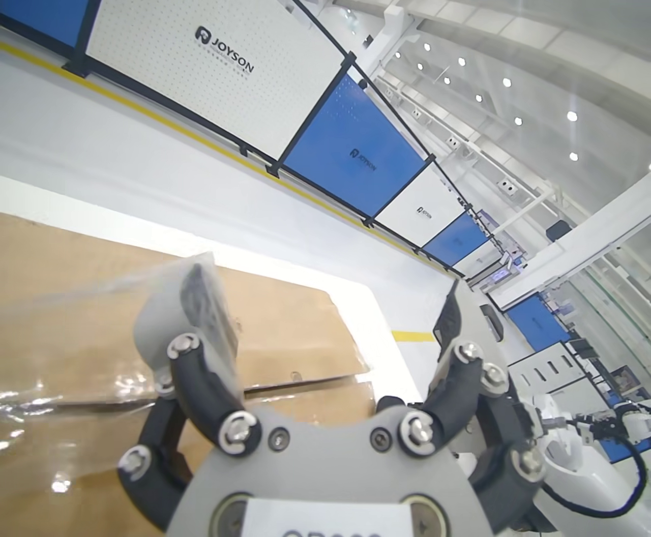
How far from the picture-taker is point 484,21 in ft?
13.66

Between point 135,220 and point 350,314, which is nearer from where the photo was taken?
point 135,220

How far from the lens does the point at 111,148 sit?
1.24 meters

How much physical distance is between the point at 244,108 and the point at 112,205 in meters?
1.27

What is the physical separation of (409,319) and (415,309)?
265mm

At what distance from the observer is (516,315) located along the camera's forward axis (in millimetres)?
4903

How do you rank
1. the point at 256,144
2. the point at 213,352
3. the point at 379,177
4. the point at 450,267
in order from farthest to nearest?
1. the point at 450,267
2. the point at 379,177
3. the point at 256,144
4. the point at 213,352

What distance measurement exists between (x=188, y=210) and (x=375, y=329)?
48.92 inches

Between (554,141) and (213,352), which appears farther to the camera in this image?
(554,141)

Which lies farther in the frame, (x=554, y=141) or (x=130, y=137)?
(x=554, y=141)

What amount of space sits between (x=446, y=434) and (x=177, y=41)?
226.4 cm

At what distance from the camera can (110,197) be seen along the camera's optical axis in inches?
41.94

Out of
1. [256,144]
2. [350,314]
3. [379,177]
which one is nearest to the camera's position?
[350,314]

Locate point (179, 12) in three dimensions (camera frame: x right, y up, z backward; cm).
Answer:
(-91.6, 155.5, -132.9)

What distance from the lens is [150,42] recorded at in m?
1.40

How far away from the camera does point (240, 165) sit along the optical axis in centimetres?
197.9

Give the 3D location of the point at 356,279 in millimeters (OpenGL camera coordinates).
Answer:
(234, -92, -2114)

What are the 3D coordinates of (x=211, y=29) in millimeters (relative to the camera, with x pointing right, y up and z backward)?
(-757, 1522, -1435)

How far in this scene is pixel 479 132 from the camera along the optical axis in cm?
577.6

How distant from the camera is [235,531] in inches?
1.85

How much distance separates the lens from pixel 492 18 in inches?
161.06

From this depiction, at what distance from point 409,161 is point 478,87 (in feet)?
15.28

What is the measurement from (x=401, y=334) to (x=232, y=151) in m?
2.11
